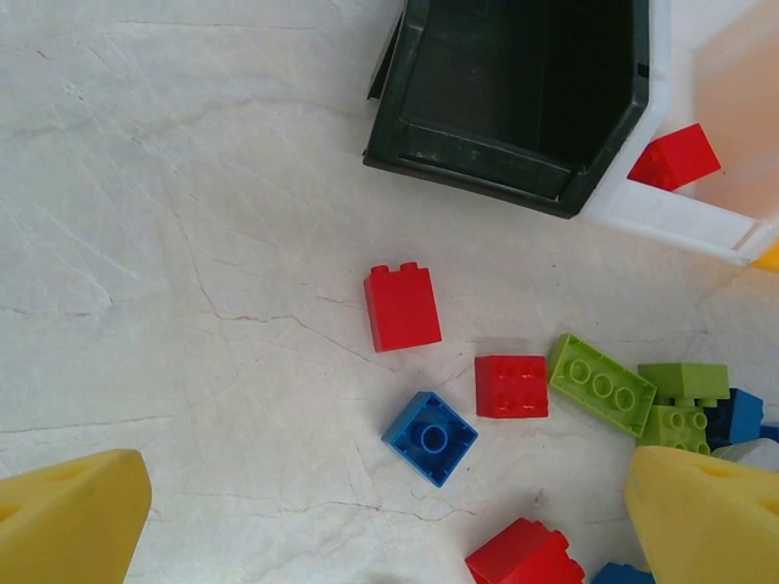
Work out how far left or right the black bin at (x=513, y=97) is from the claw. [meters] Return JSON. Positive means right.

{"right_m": 0.081}

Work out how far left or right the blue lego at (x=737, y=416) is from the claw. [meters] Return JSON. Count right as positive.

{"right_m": 0.195}

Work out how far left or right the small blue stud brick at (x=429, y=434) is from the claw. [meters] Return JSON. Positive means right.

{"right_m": 0.022}

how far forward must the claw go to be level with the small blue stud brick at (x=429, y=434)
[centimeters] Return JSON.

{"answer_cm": 10.8}

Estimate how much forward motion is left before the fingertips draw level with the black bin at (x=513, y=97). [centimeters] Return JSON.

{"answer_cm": 24.9}

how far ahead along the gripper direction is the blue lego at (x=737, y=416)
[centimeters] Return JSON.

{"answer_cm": 13.6}

